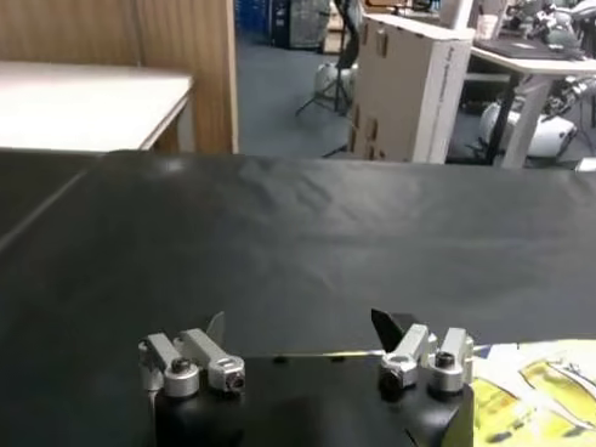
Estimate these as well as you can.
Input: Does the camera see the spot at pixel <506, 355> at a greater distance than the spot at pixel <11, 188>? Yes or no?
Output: No
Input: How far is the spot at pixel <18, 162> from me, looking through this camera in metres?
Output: Looks like 0.521 meters.
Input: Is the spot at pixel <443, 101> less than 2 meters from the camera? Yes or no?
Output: Yes
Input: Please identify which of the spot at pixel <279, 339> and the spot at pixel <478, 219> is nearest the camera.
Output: Looks like the spot at pixel <279, 339>.
